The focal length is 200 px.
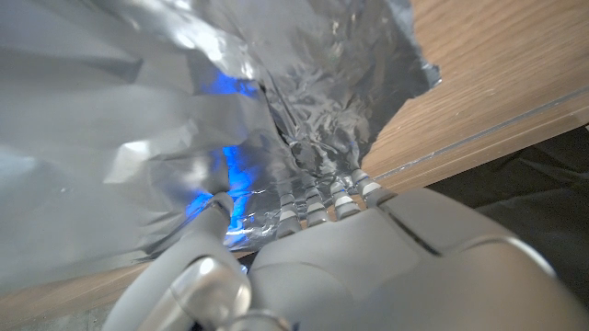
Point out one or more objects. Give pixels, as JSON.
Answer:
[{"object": "foil", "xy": [184, 92]}]

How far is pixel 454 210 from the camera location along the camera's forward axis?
6.2 centimetres

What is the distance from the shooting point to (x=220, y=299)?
5.4 cm

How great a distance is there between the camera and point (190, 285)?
2.07 inches

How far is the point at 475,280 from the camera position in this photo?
1.88 inches
